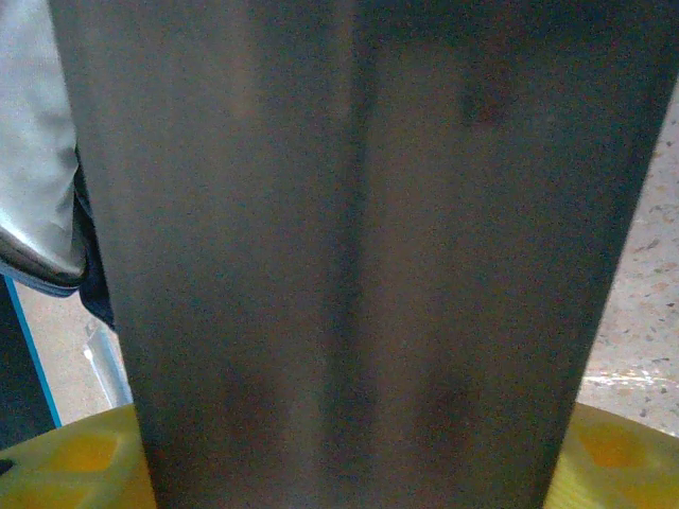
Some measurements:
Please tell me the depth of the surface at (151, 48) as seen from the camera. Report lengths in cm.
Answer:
I'd estimate 4.4 cm.
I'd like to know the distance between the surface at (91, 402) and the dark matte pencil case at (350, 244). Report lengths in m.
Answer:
That's roughly 0.680 m.
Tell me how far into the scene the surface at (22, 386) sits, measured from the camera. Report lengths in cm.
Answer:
Approximately 75.2 cm.
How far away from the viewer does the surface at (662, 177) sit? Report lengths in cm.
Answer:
That's 15.0 cm.
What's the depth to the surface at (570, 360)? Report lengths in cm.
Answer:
I'd say 5.5 cm.
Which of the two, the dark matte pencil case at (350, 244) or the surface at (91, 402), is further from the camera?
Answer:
The surface at (91, 402) is more distant.
